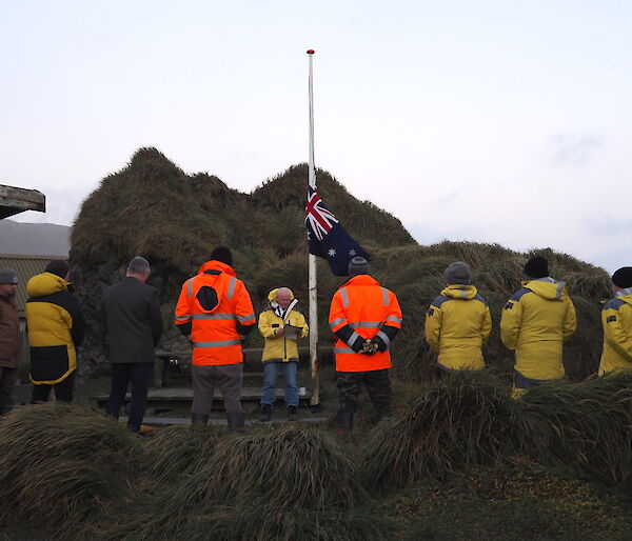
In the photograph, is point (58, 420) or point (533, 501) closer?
point (533, 501)

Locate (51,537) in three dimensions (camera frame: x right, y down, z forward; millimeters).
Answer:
(-1984, 2000, 5074)

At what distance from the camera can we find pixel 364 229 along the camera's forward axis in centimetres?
1908

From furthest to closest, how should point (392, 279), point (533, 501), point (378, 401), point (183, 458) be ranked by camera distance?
point (392, 279), point (378, 401), point (183, 458), point (533, 501)

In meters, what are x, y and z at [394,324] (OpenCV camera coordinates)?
(0.82, 0.57, 7.09)

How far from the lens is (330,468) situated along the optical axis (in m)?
4.97

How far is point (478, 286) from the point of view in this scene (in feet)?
37.7

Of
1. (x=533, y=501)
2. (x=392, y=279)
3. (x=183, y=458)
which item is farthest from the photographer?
(x=392, y=279)

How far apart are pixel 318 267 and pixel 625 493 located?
29.7 ft

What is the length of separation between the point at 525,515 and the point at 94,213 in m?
12.6

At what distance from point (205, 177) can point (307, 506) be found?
46.5 feet

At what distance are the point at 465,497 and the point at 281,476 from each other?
4.36 ft

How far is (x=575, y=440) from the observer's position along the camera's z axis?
5.33 metres

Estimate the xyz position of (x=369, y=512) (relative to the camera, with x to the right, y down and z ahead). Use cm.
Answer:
(38, 172, 482)

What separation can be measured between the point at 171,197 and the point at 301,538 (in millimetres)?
12071

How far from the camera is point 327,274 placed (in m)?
13.5

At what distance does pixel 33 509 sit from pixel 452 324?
4.15 meters

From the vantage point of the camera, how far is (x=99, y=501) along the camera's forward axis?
5238 millimetres

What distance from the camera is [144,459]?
5820 millimetres

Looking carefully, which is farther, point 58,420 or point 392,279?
point 392,279

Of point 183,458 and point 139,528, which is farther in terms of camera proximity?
point 183,458

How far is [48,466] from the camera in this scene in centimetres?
536

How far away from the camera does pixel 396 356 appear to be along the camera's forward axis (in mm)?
10383
